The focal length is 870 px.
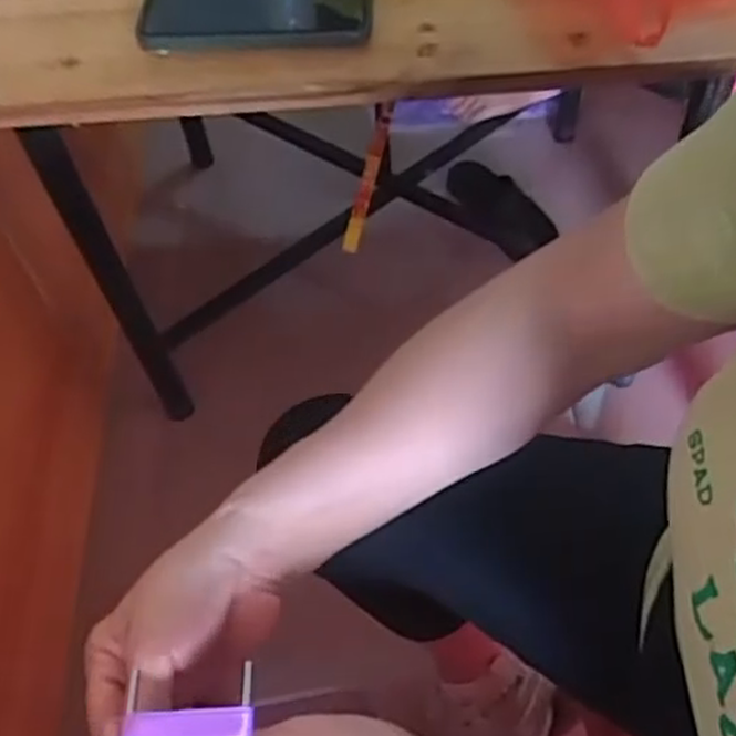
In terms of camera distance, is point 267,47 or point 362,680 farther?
point 362,680

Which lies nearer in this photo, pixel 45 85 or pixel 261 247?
pixel 45 85

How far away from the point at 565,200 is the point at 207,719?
5.062 ft

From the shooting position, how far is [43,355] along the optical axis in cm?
116.9

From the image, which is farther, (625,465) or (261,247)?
(261,247)

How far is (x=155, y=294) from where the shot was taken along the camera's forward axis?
1563mm

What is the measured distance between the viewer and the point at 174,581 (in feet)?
1.365

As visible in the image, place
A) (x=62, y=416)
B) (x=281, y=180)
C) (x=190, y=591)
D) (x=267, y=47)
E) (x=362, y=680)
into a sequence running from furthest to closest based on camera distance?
(x=281, y=180), (x=62, y=416), (x=362, y=680), (x=267, y=47), (x=190, y=591)

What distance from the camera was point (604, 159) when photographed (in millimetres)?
1720

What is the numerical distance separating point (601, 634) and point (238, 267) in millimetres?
1131

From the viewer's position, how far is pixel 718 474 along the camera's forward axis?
340 millimetres

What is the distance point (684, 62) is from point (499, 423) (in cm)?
31.6

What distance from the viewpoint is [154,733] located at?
1.152ft

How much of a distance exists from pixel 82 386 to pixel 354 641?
0.562 m

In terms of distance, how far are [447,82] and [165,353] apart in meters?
0.758

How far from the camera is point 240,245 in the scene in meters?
1.600

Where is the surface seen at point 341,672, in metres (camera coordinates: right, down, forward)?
(-0.029, 0.345, 0.989)

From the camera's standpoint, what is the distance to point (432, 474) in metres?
0.455

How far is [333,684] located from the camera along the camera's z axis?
987 millimetres

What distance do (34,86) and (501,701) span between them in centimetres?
72.8

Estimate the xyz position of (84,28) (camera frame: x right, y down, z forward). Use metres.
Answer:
(-0.210, -0.253, 0.656)

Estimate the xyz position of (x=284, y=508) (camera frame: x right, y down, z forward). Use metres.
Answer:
(-0.041, 0.070, 0.434)

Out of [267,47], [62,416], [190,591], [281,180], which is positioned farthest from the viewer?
[281,180]
